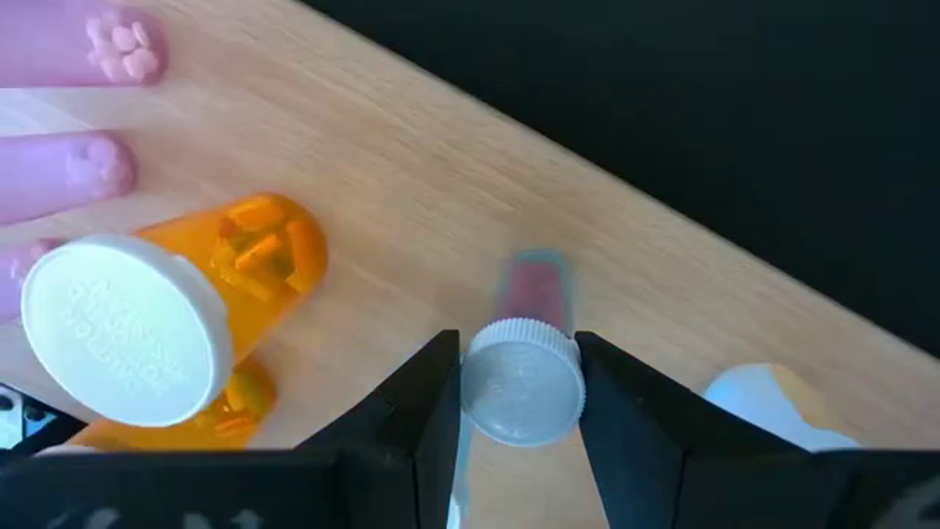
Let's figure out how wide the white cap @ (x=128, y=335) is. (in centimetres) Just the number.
4.5
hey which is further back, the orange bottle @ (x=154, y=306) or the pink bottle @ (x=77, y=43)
pink bottle
